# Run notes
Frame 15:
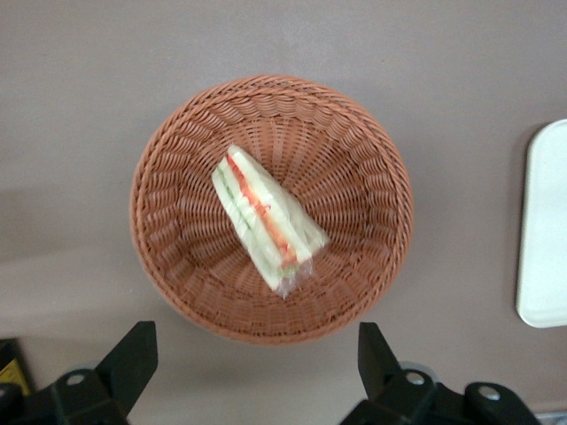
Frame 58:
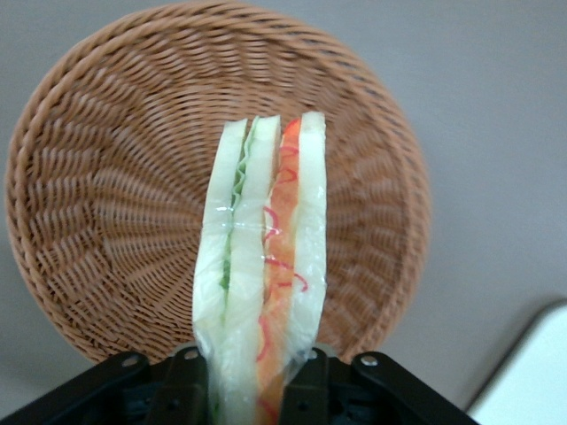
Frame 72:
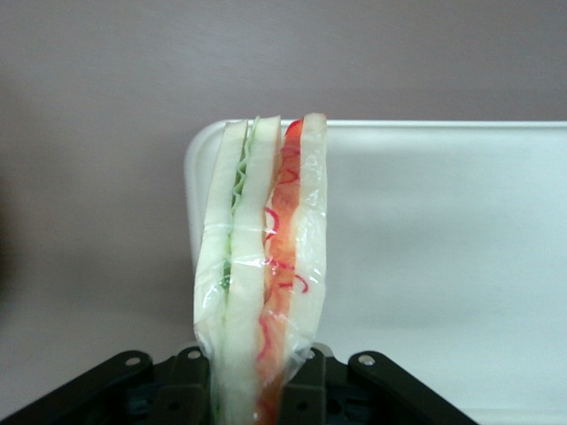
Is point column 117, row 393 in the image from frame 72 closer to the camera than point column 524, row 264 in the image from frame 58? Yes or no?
Yes
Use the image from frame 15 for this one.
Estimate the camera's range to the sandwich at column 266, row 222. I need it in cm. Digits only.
30.7
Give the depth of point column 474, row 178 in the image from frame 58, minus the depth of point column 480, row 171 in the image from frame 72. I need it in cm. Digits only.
4.7
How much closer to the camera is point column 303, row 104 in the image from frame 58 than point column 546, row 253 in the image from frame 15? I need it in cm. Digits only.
17.1
